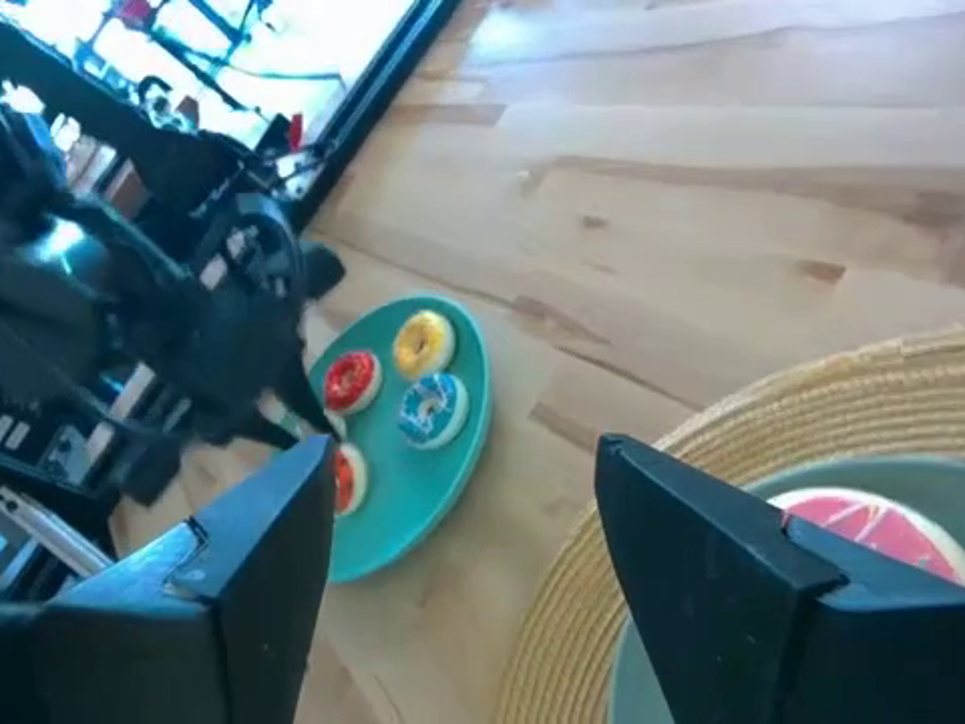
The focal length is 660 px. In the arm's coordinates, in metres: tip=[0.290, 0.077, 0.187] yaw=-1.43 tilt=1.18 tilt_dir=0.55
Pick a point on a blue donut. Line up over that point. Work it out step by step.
Blue donut: at (435, 399)
Where the gripper would land: (851, 668)
Error right in the picture ≈ -0.162 m
Error up in the picture ≈ 0.173 m
Picture right, in the arm's axes = (cos(yaw), sin(yaw)) = (cos(-1.43), sin(-1.43)) = (0.140, -0.990)
Picture up, in the arm's axes = (-sin(yaw), cos(yaw)) = (0.990, 0.140)
Move = error right × picture right + error up × picture up = -0.162 × (0.140, -0.990) + 0.173 × (0.990, 0.140) = (0.149, 0.185) m
New position = tip + move = (0.290, 0.077) + (0.149, 0.185) = (0.439, 0.262) m
Length of the move = √(0.149² + 0.185²) = 0.238 m
Lined up to begin with (within 0.02 m)? 0.238 ≥ 0.02, so no
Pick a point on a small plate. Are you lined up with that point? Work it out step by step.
Small plate: at (417, 475)
Where the gripper would land: (851, 668)
Error right in the picture ≈ -0.191 m
Error up in the picture ≈ 0.136 m
Picture right, in the arm's axes = (cos(yaw), sin(yaw)) = (cos(-1.43), sin(-1.43)) = (0.140, -0.990)
Picture up, in the arm's axes = (-sin(yaw), cos(yaw)) = (0.990, 0.140)
Move = error right × picture right + error up × picture up = -0.191 × (0.140, -0.990) + 0.136 × (0.990, 0.140) = (0.108, 0.208) m
New position = tip + move = (0.290, 0.077) + (0.108, 0.208) = (0.398, 0.285) m
Length of the move = √(0.108² + 0.208²) = 0.234 m
Lined up (within 0.02 m)? 0.234 ≥ 0.02, so no
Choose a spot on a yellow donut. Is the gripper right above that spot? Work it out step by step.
Yellow donut: at (427, 334)
Where the gripper would land: (851, 668)
Error right in the picture ≈ -0.166 m
Error up in the picture ≈ 0.225 m
Picture right, in the arm's axes = (cos(yaw), sin(yaw)) = (cos(-1.43), sin(-1.43)) = (0.140, -0.990)
Picture up, in the arm's axes = (-sin(yaw), cos(yaw)) = (0.990, 0.140)
Move = error right × picture right + error up × picture up = -0.166 × (0.140, -0.990) + 0.225 × (0.990, 0.140) = (0.200, 0.196) m
New position = tip + move = (0.290, 0.077) + (0.200, 0.196) = (0.490, 0.273) m
Length of the move = √(0.200² + 0.196²) = 0.280 m
Lined up (within 0.02 m)? 0.280 ≥ 0.02, so no
